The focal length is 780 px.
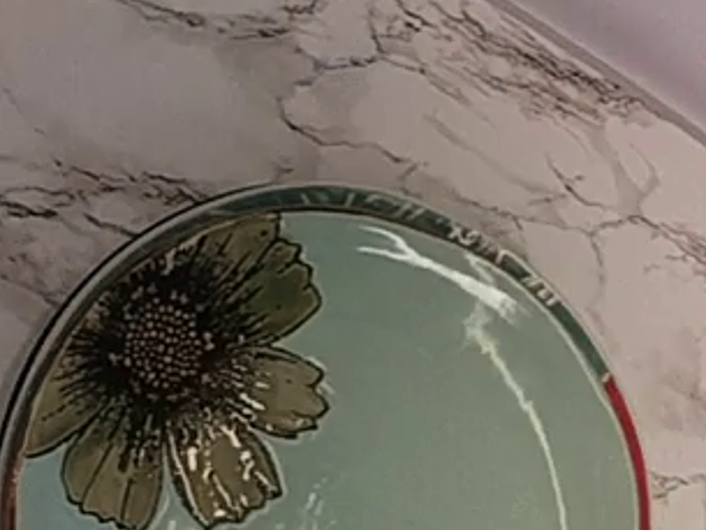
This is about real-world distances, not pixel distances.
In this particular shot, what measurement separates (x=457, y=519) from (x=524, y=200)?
0.150m

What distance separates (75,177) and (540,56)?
231 mm

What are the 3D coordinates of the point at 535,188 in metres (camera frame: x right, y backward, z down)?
(0.081, -0.338, -0.034)

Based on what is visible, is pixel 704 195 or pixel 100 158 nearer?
pixel 100 158

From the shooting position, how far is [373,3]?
0.340 metres

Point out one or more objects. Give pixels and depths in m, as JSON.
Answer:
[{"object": "flower", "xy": [167, 369], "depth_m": 0.214}]

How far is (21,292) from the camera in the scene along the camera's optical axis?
0.239m

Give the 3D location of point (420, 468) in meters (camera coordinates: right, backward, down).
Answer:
(0.021, -0.242, 0.065)

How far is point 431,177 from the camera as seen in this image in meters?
0.318

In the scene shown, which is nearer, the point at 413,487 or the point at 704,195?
the point at 413,487

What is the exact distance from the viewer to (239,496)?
21.3 centimetres

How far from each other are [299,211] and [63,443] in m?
0.097

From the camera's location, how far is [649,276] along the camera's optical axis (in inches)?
13.70

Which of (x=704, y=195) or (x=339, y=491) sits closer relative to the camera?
(x=339, y=491)

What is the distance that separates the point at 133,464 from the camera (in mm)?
201

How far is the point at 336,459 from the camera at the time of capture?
232mm

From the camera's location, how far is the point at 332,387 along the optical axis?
238mm
